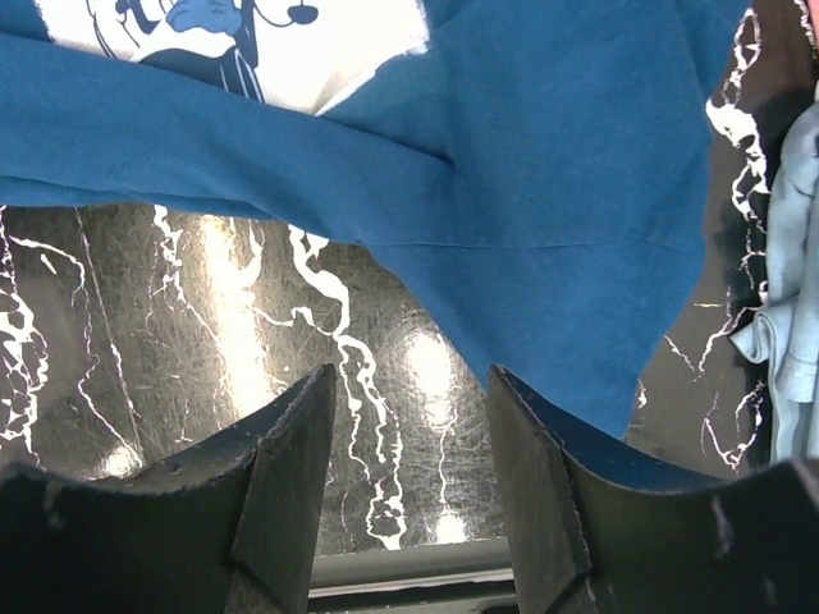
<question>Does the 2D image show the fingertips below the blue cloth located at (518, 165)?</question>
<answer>Yep.</answer>
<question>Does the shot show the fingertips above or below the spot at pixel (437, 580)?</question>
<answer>Above.</answer>
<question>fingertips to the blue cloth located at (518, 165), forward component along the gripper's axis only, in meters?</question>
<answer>0.112 meters.</answer>
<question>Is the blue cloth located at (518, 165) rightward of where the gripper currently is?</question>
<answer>Yep.</answer>
